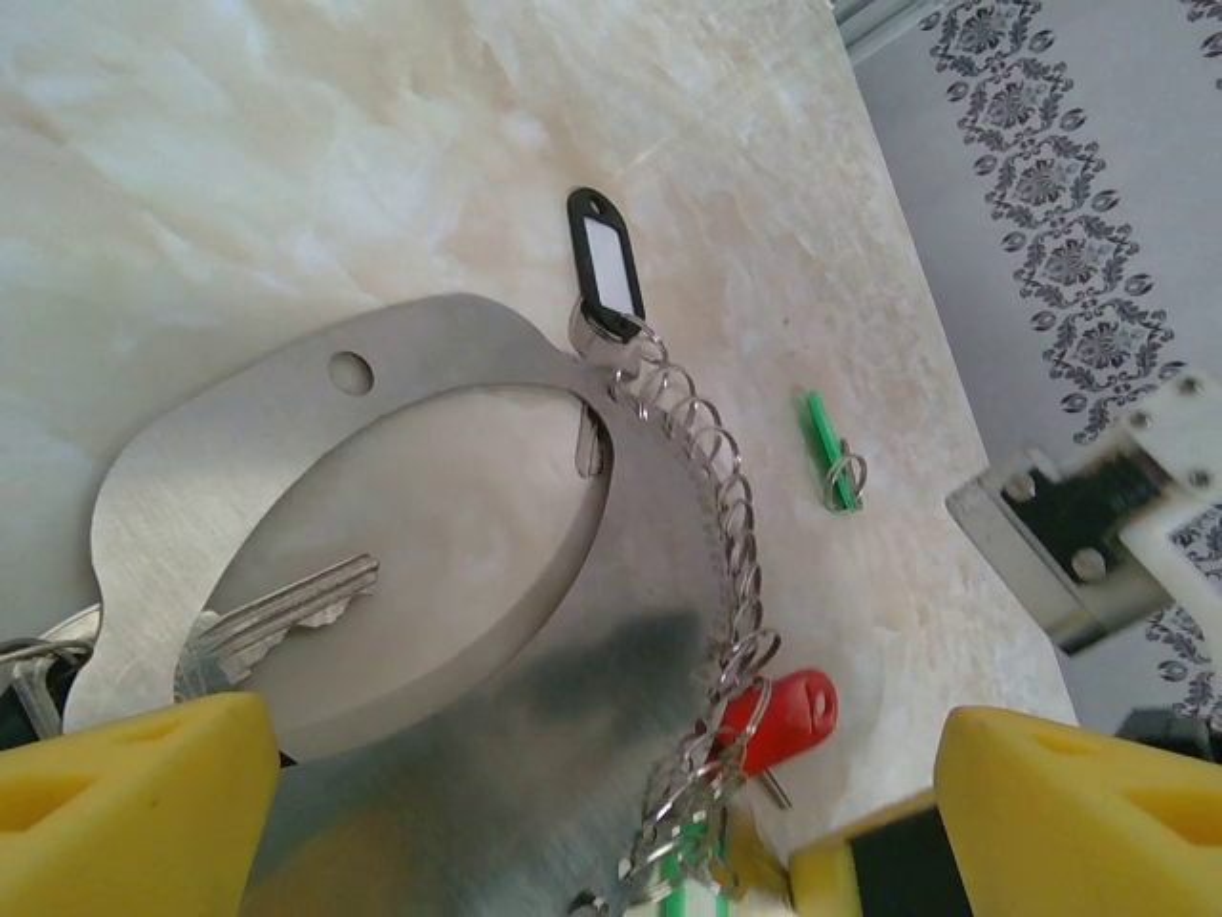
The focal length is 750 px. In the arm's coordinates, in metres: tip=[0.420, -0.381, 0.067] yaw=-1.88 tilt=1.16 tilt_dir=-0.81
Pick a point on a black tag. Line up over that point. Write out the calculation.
Black tag: pixel (606, 258)
Going straight down, the gripper lands at: (376, 763)
Error right in the image ≈ 0.050 m
Error up in the image ≈ 0.141 m
Image right, in the arm's axes = (cos(yaw), sin(yaw)) = (cos(-1.88), sin(-1.88)) = (-0.304, -0.953)
Image up, in the arm's axes = (-sin(yaw), cos(yaw)) = (0.953, -0.304)
Move = error right × image right + error up × image up = 0.050 × (-0.304, -0.953) + 0.141 × (0.953, -0.304) = (0.119, -0.091) m
Goal = tip + move = (0.420, -0.381) + (0.119, -0.091) = (0.539, -0.472) m
Length of the move = √(0.119² + (-0.091)²) = 0.150 m
Lined up before moving (within 0.02 m)? 0.150 ≥ 0.02, so no
